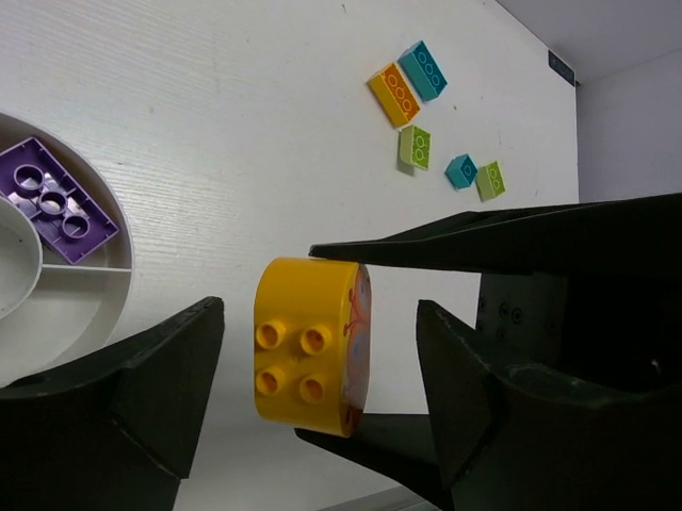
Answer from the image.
**If I tell the robot to shift its gripper rightward in the camera frame, will that help it reach the purple brick seen at (69, 223)?
Options: yes | no**
no

**If this photo were flipped horizontally, left to right, would the green brick seen at (416, 141) be on the left or right side of the yellow lego seen at (313, 302)?
Options: left | right**
left

**Does the yellow lego seen at (313, 302) fall short of being as far from the camera as the purple brick seen at (69, 223)?
Options: no | yes**
yes

**Is less or more of the white divided bowl seen at (67, 318) found on the photo's left half than on its right half?
Options: more | less**
more

**In the camera image, does the purple brick seen at (69, 223) fail to be on the gripper's left?
Options: yes | no**
no

